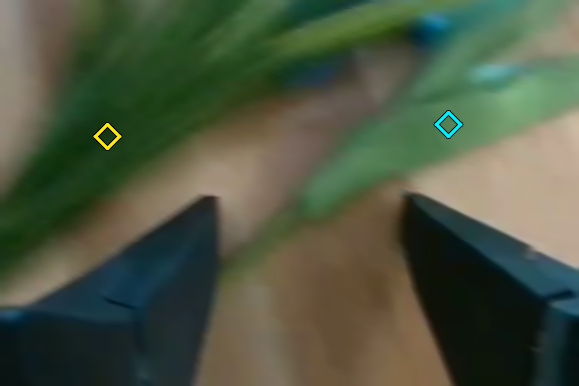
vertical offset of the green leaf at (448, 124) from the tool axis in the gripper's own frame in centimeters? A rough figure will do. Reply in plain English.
Relative to where the jaws point in the wrist view, the green leaf at (448, 124) is 2 cm up.
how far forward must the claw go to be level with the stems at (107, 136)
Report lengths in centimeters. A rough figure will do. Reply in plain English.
The remaining forward travel before the fingers are even with the stems at (107, 136) is 1 cm.
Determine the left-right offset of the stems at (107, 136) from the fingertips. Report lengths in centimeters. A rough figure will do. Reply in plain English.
Laterally, the stems at (107, 136) lie away from the gripper tips by 5 cm to the left.
